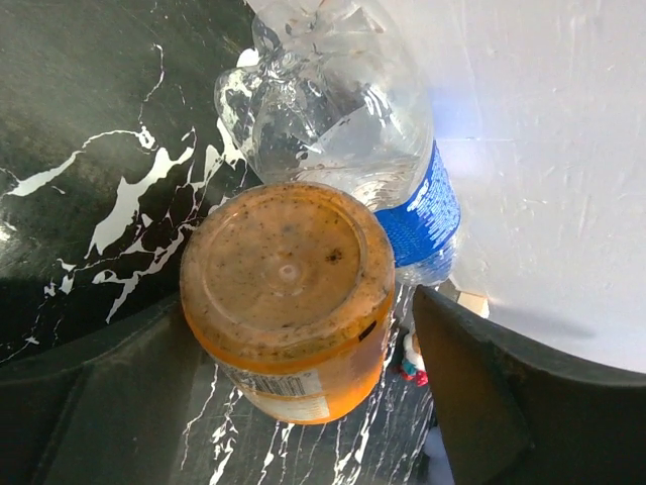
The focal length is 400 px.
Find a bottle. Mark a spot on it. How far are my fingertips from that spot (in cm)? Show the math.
Where the fingertips would meet: pixel (310, 294), depth ≈ 14.9 cm
Bottle: pixel (288, 270), depth ≈ 10.8 cm
Ahead = object depth - fingertip depth = 10.8 - 14.9 = -4.1 cm
Right of the fingertips ≈ -0.6 cm
Down from the fingertips ≈ -1.2 cm
Distance = √(ahead² + right² + down²) = √((-4.1)² + (-0.6)² + (-1.2)²) = 4.3 cm
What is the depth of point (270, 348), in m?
0.096
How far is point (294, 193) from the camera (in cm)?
11.9
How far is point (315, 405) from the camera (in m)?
0.120
